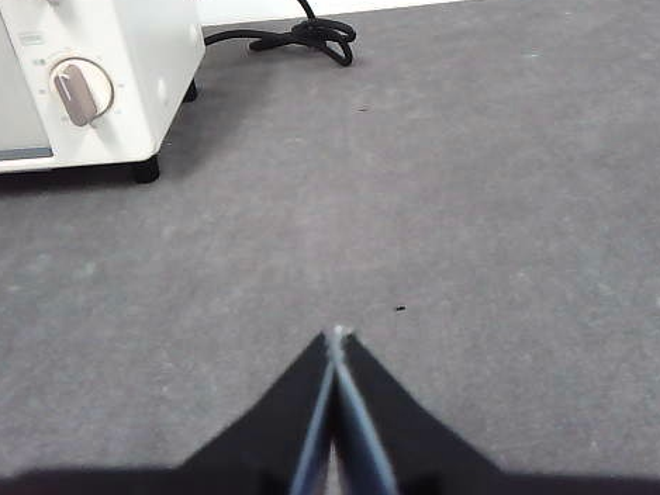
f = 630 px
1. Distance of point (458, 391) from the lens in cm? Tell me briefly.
Point (458, 391) appears at a camera distance of 26.9 centimetres.
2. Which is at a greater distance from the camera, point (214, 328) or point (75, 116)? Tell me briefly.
Checking point (214, 328) against point (75, 116), the farther from the camera turns out to be point (75, 116).
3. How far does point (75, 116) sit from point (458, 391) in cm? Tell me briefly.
Measured in 3D, the distance from point (458, 391) to point (75, 116) is 26.5 centimetres.
